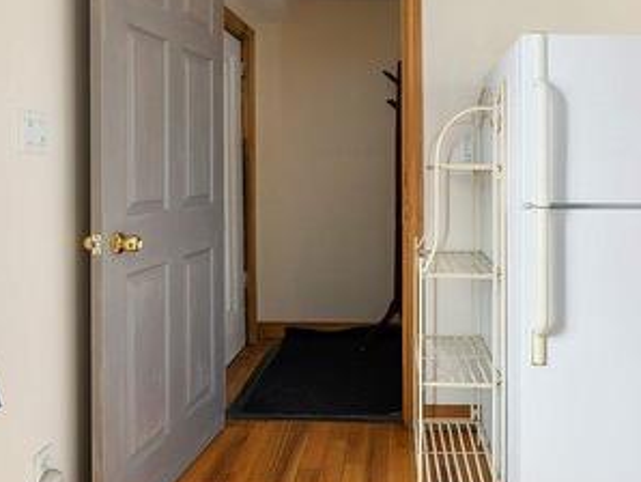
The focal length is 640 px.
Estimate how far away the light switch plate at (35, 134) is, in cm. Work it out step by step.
Edges: (35, 110), (35, 154)
Physical size ≈ 11.4 cm
Size in pixels = 154 − 110 = 44 px
Distance = focal length × physical size / size in pixels = 640 × 11.4 / 44 = 165.8 cm
